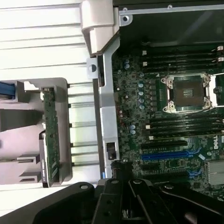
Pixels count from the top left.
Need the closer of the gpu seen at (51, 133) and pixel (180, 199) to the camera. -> pixel (180, 199)
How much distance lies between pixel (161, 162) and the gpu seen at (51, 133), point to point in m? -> 0.213 metres
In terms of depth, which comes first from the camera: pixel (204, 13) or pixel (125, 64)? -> pixel (204, 13)
